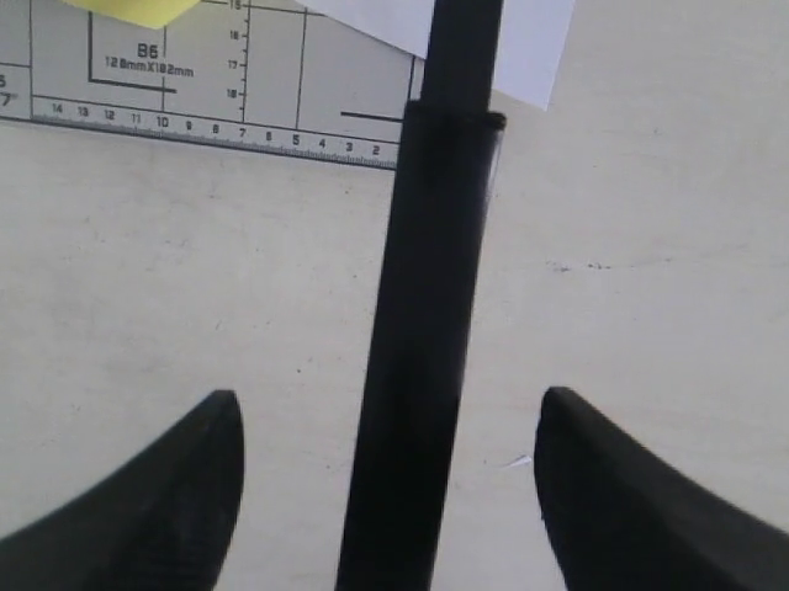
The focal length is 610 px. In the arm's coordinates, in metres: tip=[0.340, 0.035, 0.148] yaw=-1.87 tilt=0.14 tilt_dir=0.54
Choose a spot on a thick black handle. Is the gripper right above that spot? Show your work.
Thick black handle: pixel (419, 369)
Spot straight below the gripper: (389, 430)
Gap right in the picture ≈ 0.006 m
Gap up in the picture ≈ 0.017 m
Picture right, in the arm's axes = (cos(yaw), sin(yaw)) = (cos(-1.87), sin(-1.87)) = (-0.295, -0.956)
Picture up, in the arm's axes = (-sin(yaw), cos(yaw)) = (0.956, -0.295)
Move = gap right × picture right + gap up × picture up = 0.006 × (-0.295, -0.956) + 0.017 × (0.956, -0.295) = (0.014, -0.011) m
Goal = tip + move = (0.340, 0.035) + (0.014, -0.011) = (0.354, 0.024) m
Length of the move = √(0.014² + (-0.011)²) = 0.018 m
Lined up (within 0.02 m)? 0.018 < 0.02, so yes
